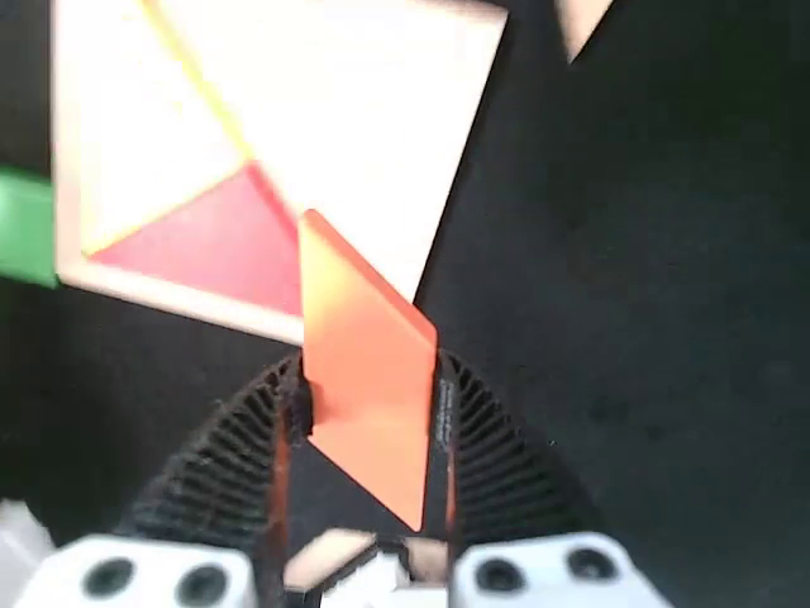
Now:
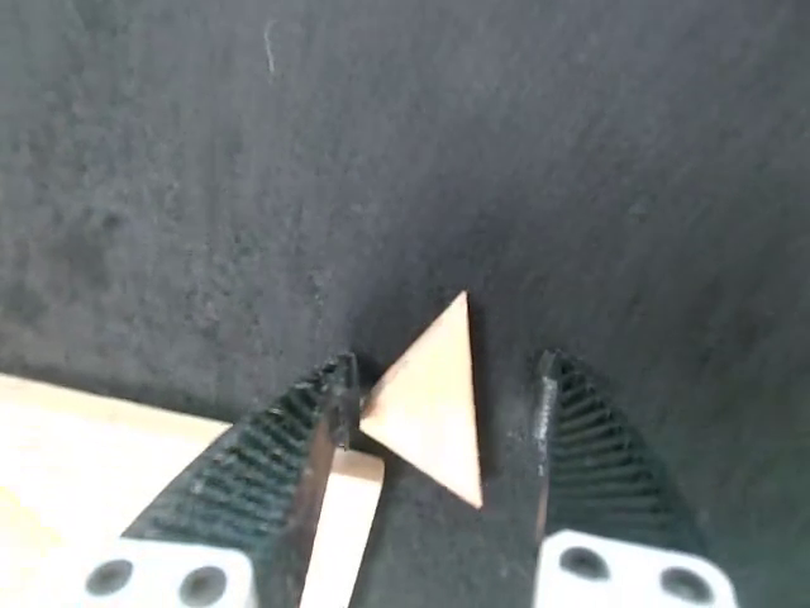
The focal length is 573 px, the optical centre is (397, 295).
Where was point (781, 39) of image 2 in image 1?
out of view
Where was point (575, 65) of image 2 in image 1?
out of view
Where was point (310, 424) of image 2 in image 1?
on the gripper
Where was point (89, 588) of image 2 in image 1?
on the gripper
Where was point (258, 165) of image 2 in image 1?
out of view
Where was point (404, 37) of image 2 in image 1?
out of view
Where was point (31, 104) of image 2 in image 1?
out of view
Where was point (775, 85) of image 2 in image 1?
out of view
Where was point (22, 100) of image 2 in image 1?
out of view
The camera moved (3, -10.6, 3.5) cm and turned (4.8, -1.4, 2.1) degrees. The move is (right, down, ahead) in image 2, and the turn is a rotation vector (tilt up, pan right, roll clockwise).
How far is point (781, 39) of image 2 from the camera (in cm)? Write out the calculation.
Match in image 1: out of view, so can't triangulate
Depth by eye ≈ 9.4 cm
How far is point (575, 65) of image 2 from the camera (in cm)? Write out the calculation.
Match in image 1: out of view, so can't triangulate
Depth by eye ≈ 9.7 cm
